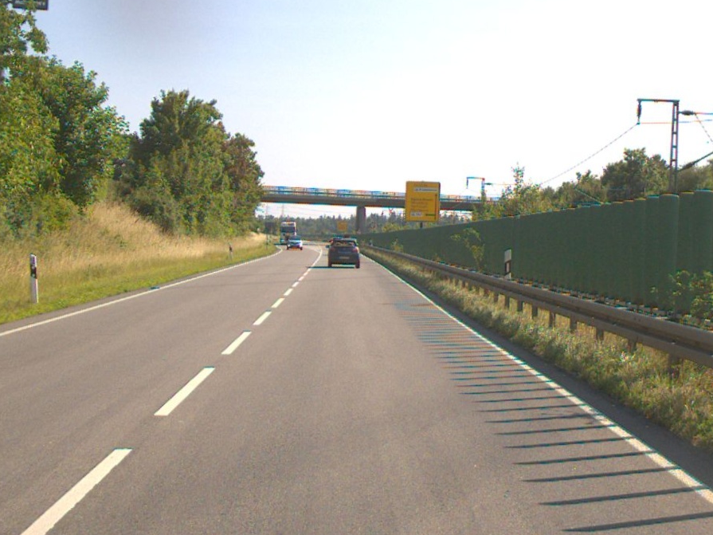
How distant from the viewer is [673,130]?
4961cm

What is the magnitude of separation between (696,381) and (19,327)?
13616 millimetres

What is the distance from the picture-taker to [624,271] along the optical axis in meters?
15.9

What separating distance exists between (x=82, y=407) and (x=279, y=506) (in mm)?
4863

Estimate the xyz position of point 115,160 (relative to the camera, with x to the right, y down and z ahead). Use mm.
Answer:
(-10302, -4358, 55094)

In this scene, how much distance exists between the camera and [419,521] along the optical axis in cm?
707

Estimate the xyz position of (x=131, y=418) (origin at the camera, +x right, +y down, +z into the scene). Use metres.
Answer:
(-1.95, 1.25, 11.26)

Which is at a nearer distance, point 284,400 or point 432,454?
point 432,454

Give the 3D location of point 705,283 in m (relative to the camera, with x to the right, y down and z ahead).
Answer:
(3.27, 0.15, 12.00)

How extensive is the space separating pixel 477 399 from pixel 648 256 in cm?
317

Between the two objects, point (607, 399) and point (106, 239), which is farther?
point (106, 239)

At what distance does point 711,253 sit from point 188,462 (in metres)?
5.82

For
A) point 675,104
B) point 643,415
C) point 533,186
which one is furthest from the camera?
point 675,104

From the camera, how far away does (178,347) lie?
18.6 m

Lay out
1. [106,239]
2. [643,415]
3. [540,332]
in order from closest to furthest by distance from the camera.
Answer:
[643,415], [540,332], [106,239]

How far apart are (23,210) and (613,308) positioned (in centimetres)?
2868

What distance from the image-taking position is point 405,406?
1215cm

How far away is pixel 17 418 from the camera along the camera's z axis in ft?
37.0

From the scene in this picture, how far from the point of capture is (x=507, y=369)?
15648 millimetres

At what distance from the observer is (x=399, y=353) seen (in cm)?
1803

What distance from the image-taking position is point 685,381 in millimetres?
13300

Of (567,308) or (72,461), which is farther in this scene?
(567,308)

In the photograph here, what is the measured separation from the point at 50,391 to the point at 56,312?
45.9 feet
